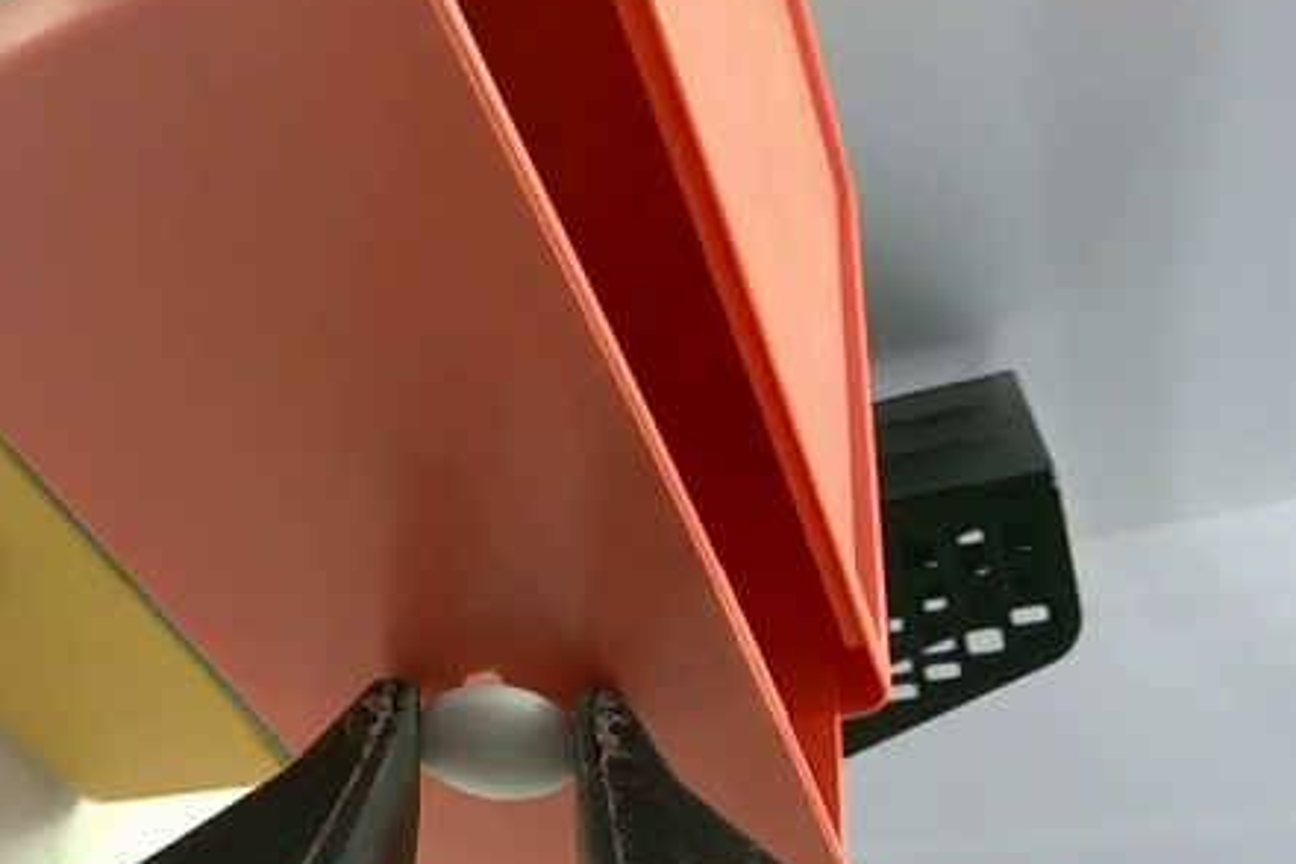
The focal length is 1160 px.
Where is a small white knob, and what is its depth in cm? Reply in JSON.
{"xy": [495, 736], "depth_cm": 14.9}
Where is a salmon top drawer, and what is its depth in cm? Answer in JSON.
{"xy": [213, 307], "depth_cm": 12.1}
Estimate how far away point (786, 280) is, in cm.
22.4
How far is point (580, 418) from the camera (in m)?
0.125
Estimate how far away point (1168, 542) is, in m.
0.943
